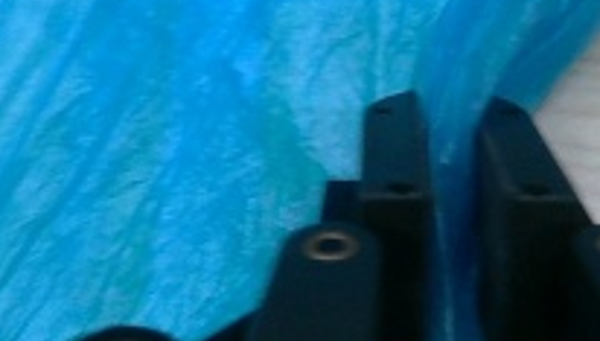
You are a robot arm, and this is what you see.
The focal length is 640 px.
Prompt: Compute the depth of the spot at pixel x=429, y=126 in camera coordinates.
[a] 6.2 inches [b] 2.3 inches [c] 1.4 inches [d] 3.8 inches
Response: d

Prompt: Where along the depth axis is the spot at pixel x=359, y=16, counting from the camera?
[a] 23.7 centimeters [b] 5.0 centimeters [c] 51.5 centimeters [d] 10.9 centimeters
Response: d

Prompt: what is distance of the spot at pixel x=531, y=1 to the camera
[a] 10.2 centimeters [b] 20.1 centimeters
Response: a

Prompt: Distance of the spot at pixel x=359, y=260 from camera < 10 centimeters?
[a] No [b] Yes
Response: b

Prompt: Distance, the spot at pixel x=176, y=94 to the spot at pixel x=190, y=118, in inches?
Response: 0.2 inches

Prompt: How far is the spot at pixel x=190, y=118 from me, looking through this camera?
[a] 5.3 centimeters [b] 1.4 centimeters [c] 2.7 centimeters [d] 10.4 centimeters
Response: d

